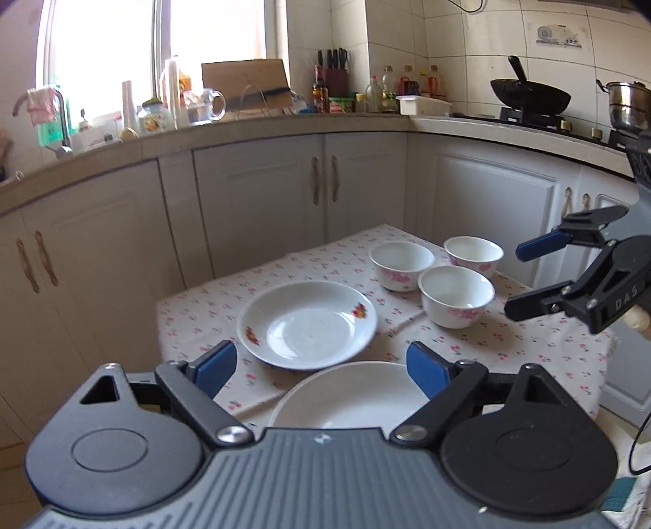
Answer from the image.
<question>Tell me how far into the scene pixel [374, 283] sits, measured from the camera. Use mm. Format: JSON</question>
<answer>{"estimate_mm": 525}</answer>
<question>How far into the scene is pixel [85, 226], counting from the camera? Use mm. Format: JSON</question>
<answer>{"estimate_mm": 546}</answer>
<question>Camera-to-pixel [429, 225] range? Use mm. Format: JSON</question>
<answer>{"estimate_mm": 1092}</answer>
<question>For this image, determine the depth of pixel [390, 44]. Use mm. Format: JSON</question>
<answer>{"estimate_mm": 1087}</answer>
